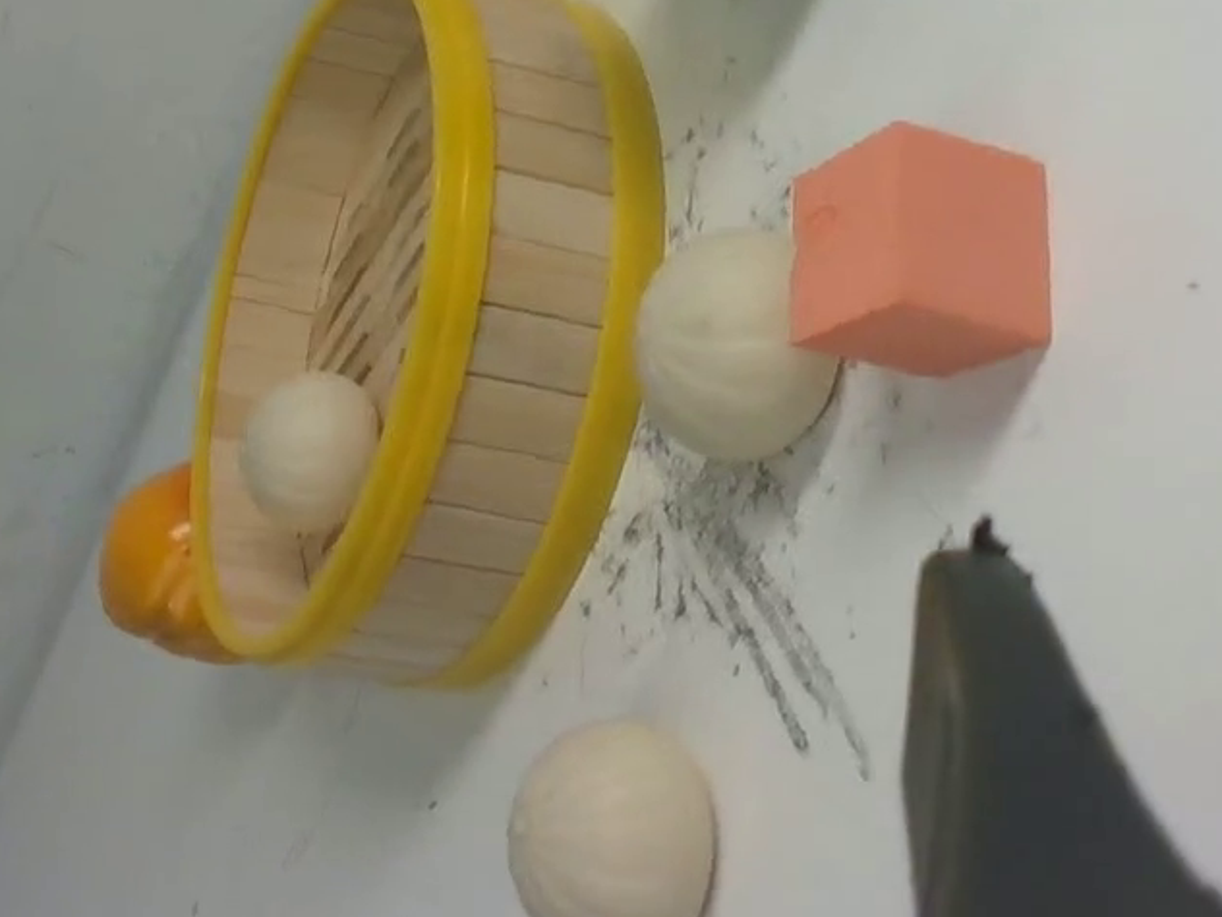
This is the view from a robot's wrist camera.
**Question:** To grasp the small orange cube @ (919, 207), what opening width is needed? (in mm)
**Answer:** Something like 47 mm.

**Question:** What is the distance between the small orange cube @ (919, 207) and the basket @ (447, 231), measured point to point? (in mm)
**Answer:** That's roughly 156 mm.

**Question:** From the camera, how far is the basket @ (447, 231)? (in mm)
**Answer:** 449 mm from the camera.

